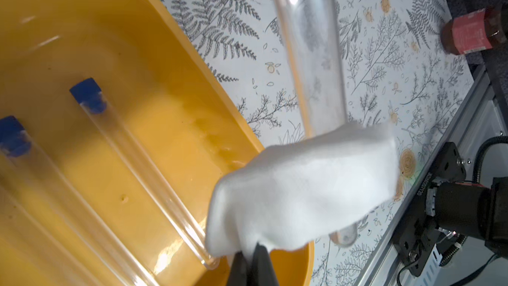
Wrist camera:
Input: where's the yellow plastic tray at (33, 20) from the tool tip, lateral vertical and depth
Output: Left: 12.1 cm / up: 6.8 cm / forward: 8.6 cm
